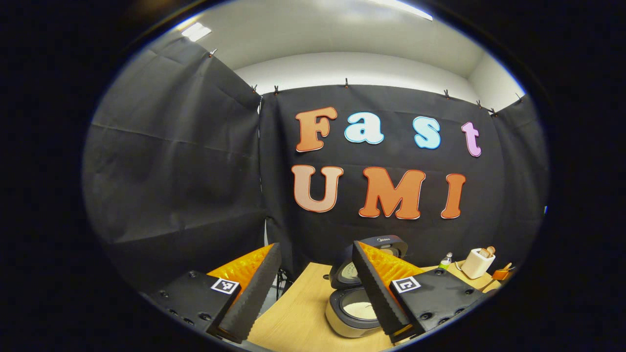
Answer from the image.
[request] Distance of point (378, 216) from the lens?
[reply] 0.828m.
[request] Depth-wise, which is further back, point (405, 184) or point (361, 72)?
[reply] Point (361, 72).
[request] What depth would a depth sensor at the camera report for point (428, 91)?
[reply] 0.752m.
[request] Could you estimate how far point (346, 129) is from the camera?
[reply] 0.912m.
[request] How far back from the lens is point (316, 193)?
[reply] 0.966m.
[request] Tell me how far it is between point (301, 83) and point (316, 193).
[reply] 0.981m.
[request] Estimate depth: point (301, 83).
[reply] 1.036m.
